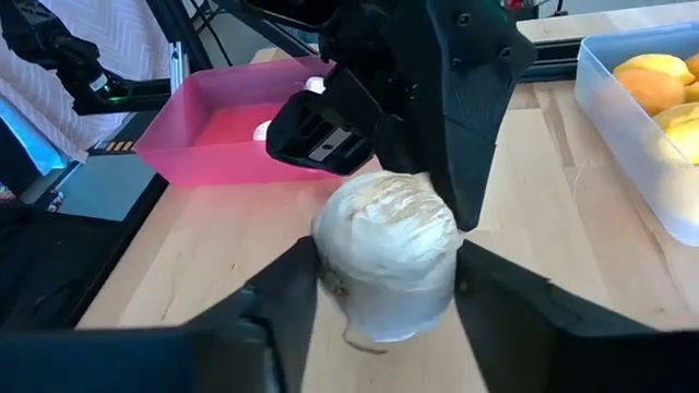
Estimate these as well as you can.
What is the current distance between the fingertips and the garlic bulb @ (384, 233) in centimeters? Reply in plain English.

1.3 centimeters.

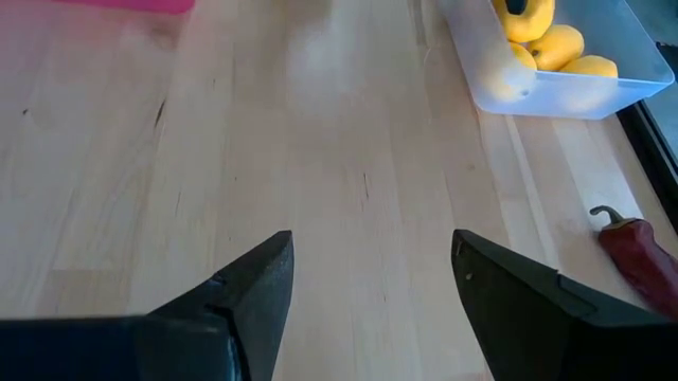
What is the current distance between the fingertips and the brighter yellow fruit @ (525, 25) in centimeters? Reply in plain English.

32.3 centimeters.

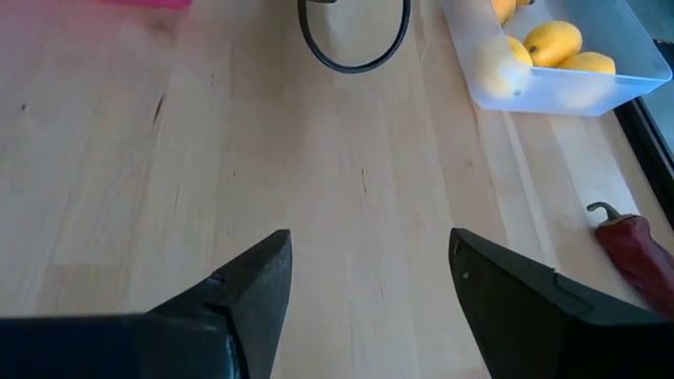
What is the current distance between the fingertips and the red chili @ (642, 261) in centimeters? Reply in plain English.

29.6 centimeters.

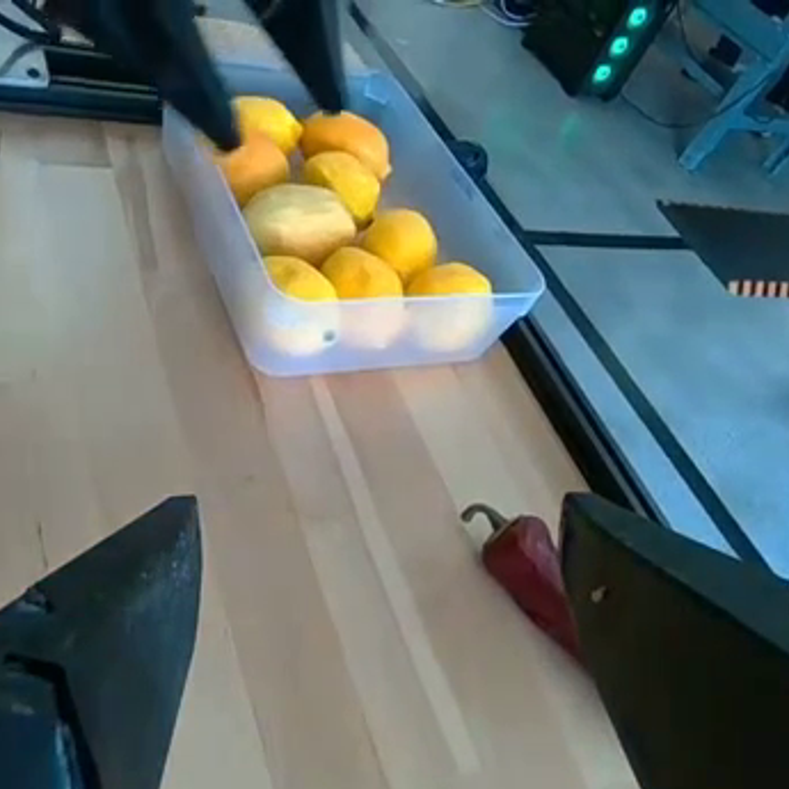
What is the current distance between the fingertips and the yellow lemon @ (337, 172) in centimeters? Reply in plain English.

42.8 centimeters.

